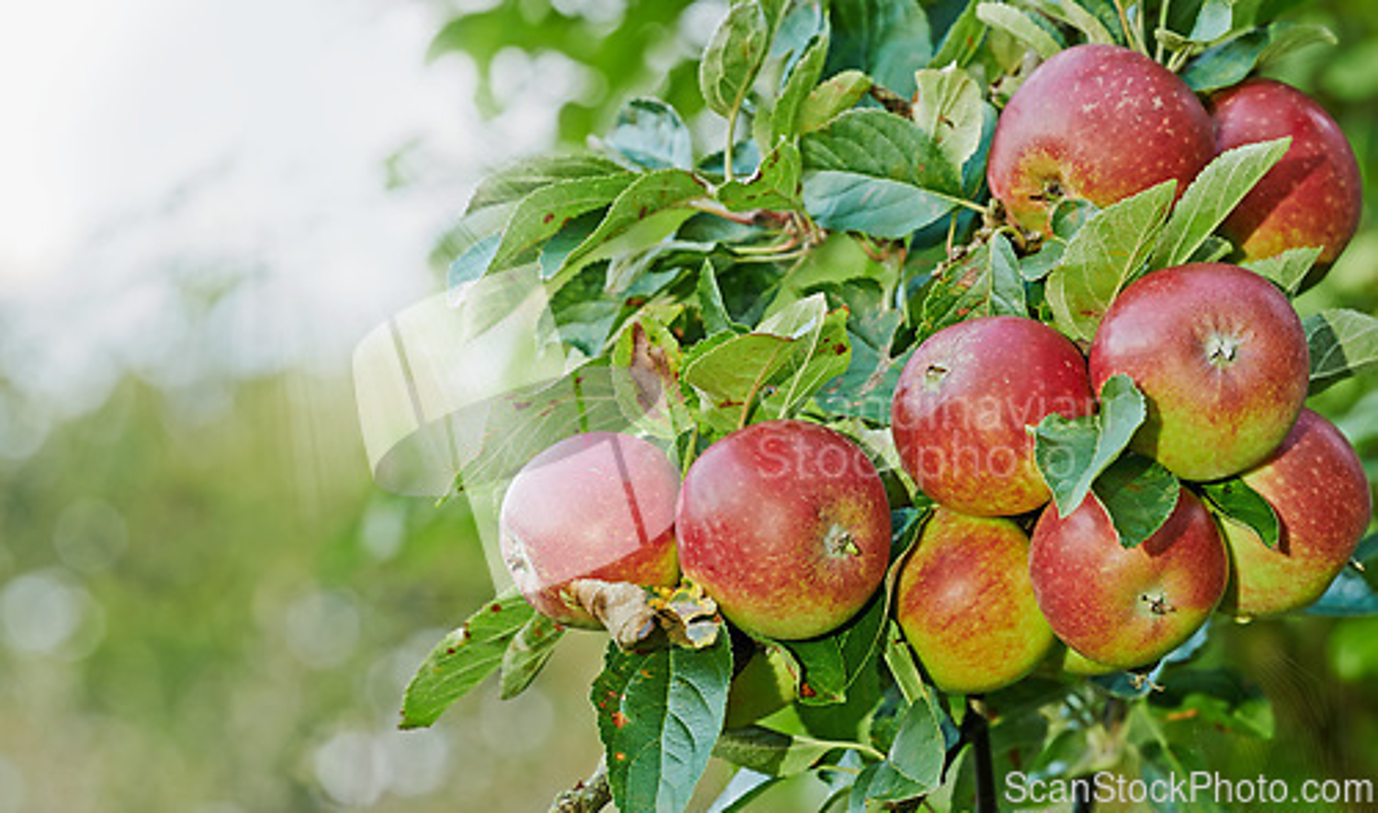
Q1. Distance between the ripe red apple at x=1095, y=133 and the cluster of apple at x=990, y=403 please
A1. The distance is about 11.6 centimetres.

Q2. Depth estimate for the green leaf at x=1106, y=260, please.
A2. Approximately 56.6 centimetres.

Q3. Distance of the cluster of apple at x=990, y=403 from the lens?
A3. Depth: 55.4 centimetres.

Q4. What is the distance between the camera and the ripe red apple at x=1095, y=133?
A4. 61.1 centimetres.

